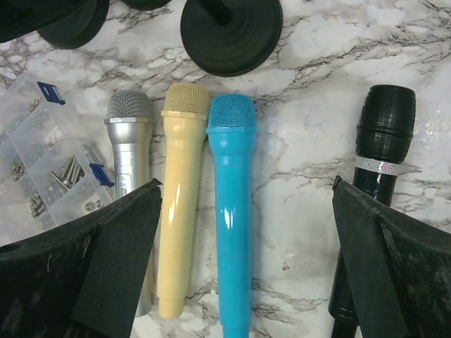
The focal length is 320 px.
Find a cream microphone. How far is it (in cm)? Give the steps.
Pixel: (188, 100)
Edges: (161, 316), (188, 84)
Size in pixels = sqrt((188 - 161)^2 + (316 - 84)^2) = 234 px
True size: about 23.0 cm
Depth = focal length * true size / size in pixels = 320 * 23.0 / 234 = 31.5 cm
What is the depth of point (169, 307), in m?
0.31
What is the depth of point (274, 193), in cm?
31.2
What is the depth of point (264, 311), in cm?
31.0
